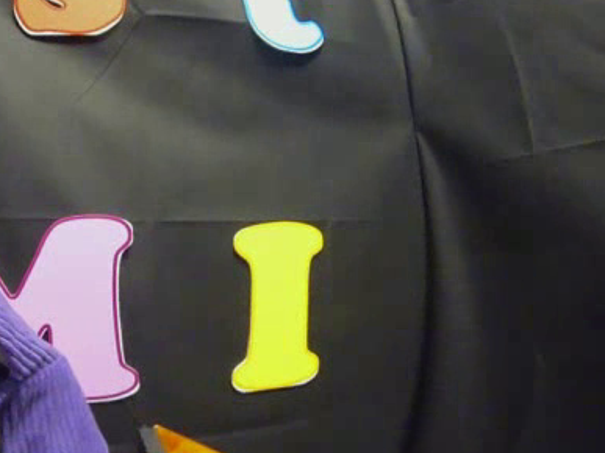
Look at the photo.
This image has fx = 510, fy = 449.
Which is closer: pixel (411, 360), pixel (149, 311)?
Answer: Pixel (149, 311).
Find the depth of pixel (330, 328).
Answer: Around 0.862 m.
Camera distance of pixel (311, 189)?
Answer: Around 0.876 m.
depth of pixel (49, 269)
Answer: Around 0.614 m.
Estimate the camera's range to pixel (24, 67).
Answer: Around 0.632 m.
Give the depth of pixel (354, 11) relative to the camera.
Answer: Around 1.027 m.
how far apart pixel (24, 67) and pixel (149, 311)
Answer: Around 0.461 m.
